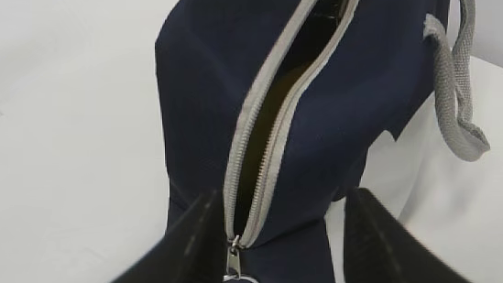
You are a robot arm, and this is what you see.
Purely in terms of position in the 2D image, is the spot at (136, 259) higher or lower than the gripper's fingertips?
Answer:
In the 2D image, the spot at (136, 259) appears lower than the gripper's fingertips.
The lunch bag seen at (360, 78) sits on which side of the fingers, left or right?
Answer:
Right, as far as I can tell.
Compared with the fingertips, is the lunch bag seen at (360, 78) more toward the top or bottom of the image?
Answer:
The lunch bag seen at (360, 78) is closer to the top edge than the fingertips.
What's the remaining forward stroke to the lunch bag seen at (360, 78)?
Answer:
Roughly 98 mm.
